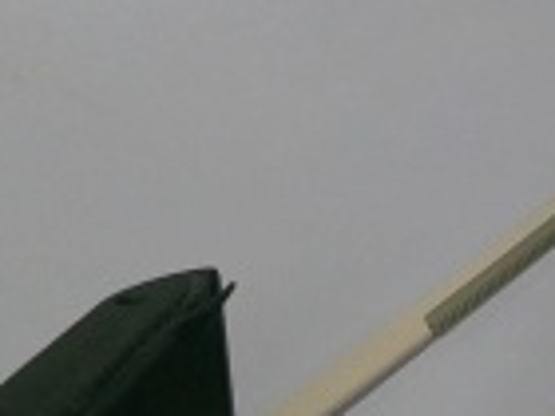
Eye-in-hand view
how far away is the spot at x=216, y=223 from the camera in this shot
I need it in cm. 28.7 centimeters
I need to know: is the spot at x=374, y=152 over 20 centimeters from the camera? Yes
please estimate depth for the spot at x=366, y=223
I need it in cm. 27.6 centimeters
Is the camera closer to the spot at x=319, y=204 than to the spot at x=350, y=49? Yes
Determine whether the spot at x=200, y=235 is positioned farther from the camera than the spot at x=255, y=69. No
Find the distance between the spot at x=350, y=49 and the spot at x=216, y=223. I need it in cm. 10.3 centimeters
